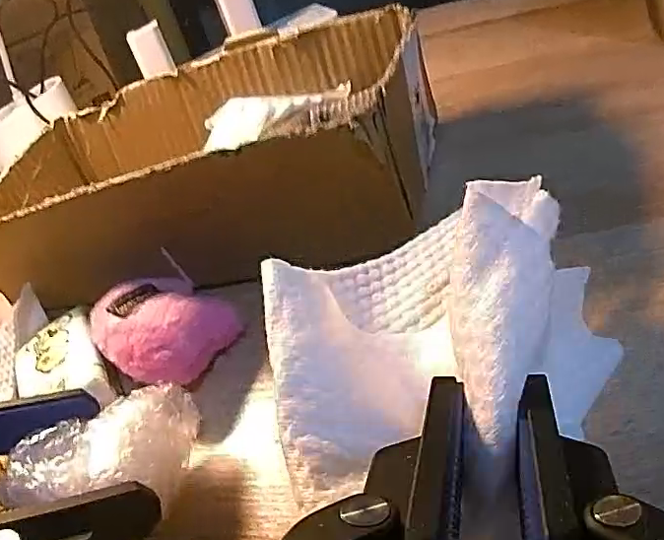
(1) Is the spot at pixel (98,507) in excess of 10 centimeters from the lens? Answer yes or no.
Solution: Yes.
(2) Is distance camera to the spot at pixel (164,225) smaller than 15 centimeters? Answer yes or no.
Solution: No.
(3) what depth is the spot at pixel (441,376) at
Solution: 11.7 centimeters.
(4) Give me the difference in range between the spot at pixel (65,50) and the spot at pixel (407,41), the first being farther.
Solution: 28.7 centimeters.
(5) Please identify which of the spot at pixel (354,517) and the spot at pixel (33,351) is nearest the camera.
Solution: The spot at pixel (354,517).
(6) What is the direct line distance between the spot at pixel (164,225) and the spot at pixel (407,41)?
Solution: 12.9 centimeters.
